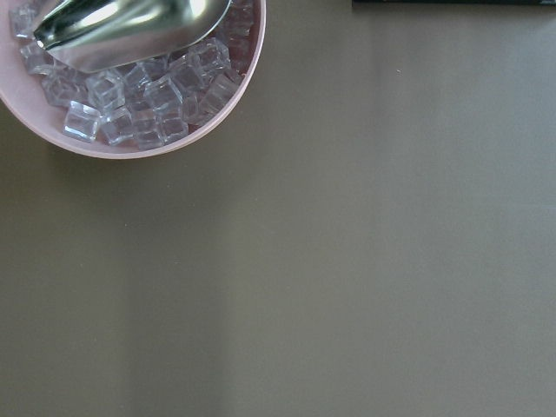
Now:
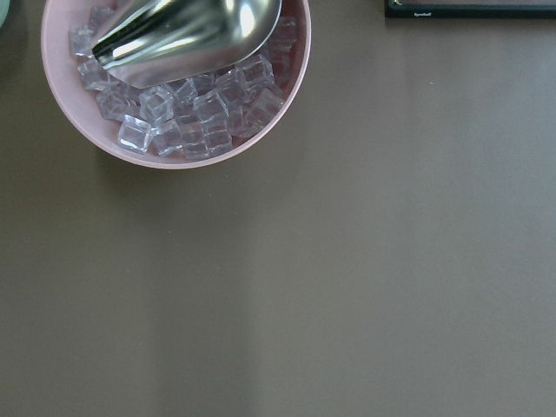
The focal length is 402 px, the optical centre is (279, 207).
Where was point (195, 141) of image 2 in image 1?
[147, 129]
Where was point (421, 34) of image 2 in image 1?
[389, 19]
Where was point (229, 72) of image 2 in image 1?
[184, 56]
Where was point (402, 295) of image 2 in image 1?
[368, 289]
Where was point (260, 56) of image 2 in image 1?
[214, 39]
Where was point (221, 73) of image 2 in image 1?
[176, 57]
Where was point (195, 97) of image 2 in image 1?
[148, 83]
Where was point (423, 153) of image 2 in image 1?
[390, 143]
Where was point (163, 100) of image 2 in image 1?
[113, 85]
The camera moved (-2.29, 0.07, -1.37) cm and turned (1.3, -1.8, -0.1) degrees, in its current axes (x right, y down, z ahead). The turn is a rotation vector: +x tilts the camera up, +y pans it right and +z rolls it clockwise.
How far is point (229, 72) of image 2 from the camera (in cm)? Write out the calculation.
Match in image 1: (184, 56)
Lens distortion: small
Corrected for the turn = (184, 56) rotated by (-1.3, 1.8, 0.1) degrees = (198, 67)
Disparity in x = 198 - 229 = -31 px
Pixels from centre = 198 - 279 = -81 px
Depth = (focal length * move right - pixels from centre * move ahead) / disparity = (402 * (-2.29) - (-81) * (-1.37)) / (-31) = (-920.58 - 110.97) / (-31) = -1031.55 / (-31) = 33.3 cm
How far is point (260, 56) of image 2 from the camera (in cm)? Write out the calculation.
Match in image 1: (214, 39)
Lens distortion: small
Corrected for the turn = (214, 39) rotated by (-1.3, 1.8, 0.1) degrees = (228, 50)
Disparity in x = 228 - 260 = -32 px
Pixels from centre = 228 - 279 = -51 px
Depth = (focal length * move right - pixels from centre * move ahead) / disparity = (402 * (-2.29) - (-51) * (-1.37)) / (-32) = (-920.58 - 69.87) / (-32) = -990.45 / (-32) = 31.0 cm
